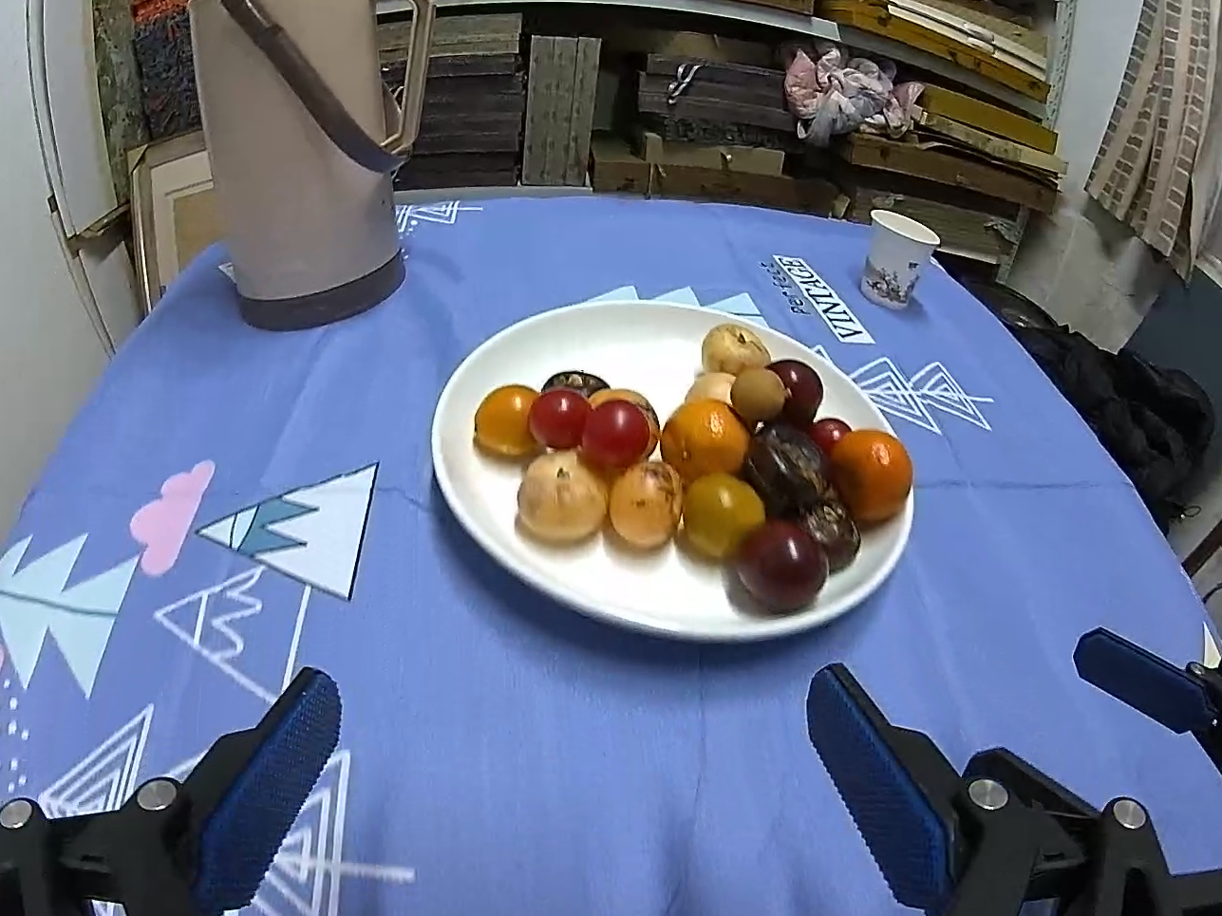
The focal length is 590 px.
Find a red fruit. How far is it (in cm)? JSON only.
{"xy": [559, 415], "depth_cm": 27.0}
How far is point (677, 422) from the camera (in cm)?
28.1
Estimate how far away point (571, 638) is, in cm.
25.2
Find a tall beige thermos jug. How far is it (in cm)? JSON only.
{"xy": [306, 132], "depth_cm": 31.7}
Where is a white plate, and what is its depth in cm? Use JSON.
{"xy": [644, 346], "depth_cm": 38.1}
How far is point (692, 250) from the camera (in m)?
0.538
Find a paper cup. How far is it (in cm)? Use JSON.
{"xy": [902, 243], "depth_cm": 43.8}
